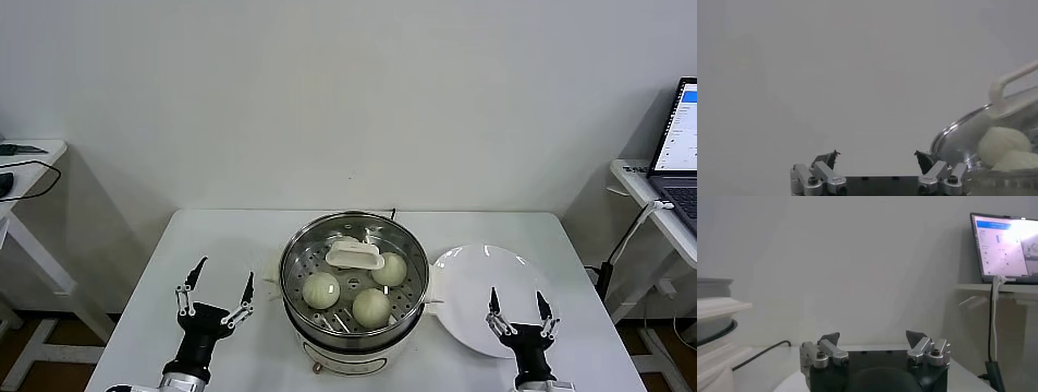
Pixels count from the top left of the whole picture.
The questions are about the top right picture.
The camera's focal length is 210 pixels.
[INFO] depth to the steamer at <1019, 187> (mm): 171
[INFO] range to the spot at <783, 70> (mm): 574
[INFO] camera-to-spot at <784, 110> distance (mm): 576
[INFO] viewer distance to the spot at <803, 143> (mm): 583
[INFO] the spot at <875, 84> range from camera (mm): 603
